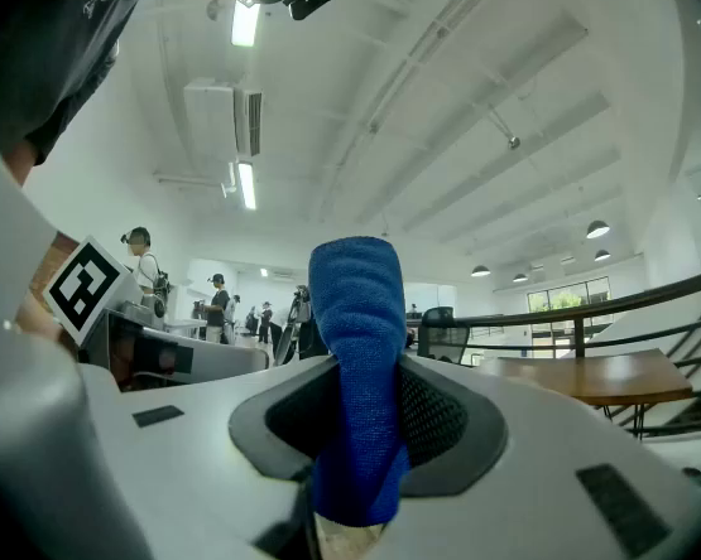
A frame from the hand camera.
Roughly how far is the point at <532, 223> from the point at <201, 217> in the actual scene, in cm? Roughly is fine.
835 cm

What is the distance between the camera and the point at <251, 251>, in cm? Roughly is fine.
414 cm

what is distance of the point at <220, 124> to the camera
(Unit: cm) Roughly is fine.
143 cm

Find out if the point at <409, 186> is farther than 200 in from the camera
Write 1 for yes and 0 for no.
0

